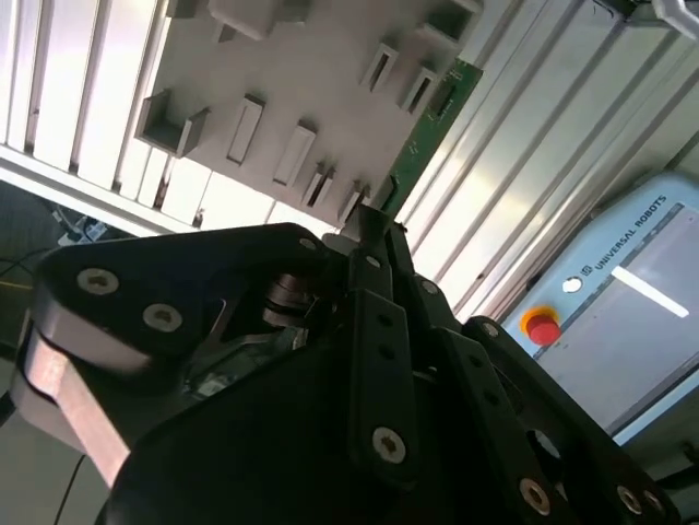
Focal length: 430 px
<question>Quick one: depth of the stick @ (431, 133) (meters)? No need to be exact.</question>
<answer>0.16</answer>
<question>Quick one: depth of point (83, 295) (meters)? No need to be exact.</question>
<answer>0.07</answer>
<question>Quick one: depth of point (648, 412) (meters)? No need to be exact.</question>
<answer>0.49</answer>
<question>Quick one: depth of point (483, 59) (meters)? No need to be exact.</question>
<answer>0.34</answer>
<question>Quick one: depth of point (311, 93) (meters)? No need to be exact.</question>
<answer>0.35</answer>
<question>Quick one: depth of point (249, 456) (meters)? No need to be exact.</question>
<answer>0.06</answer>
